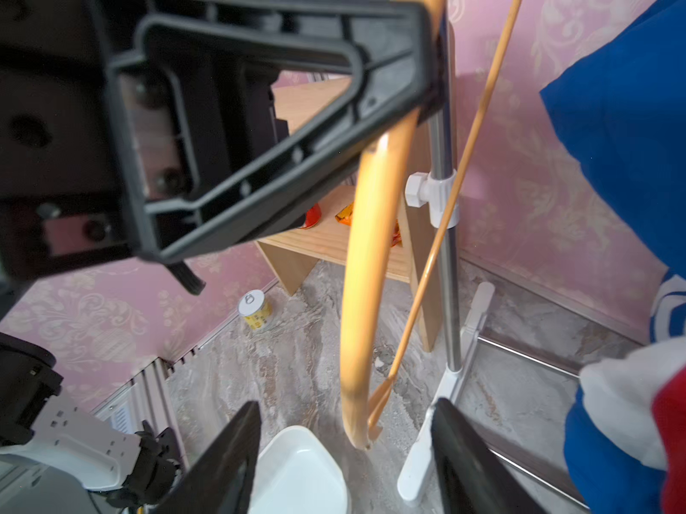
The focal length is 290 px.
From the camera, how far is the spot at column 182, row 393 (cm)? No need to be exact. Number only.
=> 68
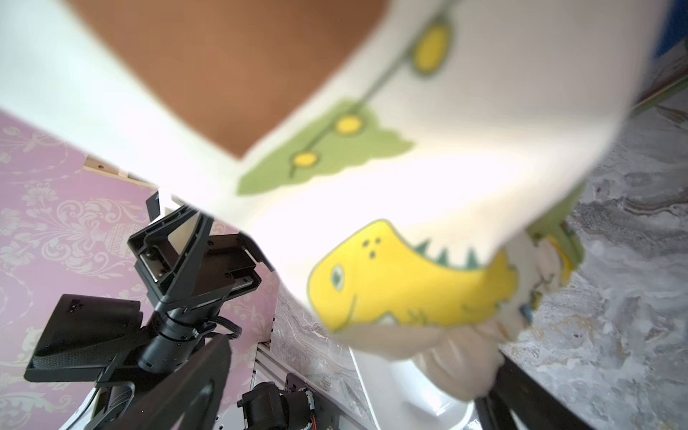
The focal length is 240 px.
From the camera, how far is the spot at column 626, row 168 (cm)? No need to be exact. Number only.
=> 26
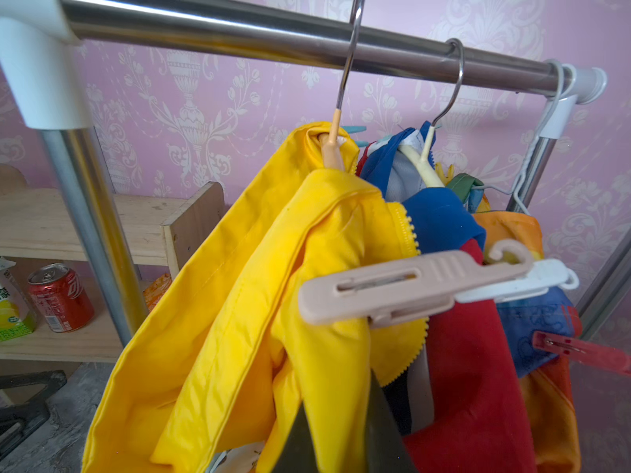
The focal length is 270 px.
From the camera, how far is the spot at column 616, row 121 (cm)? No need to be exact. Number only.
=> 35
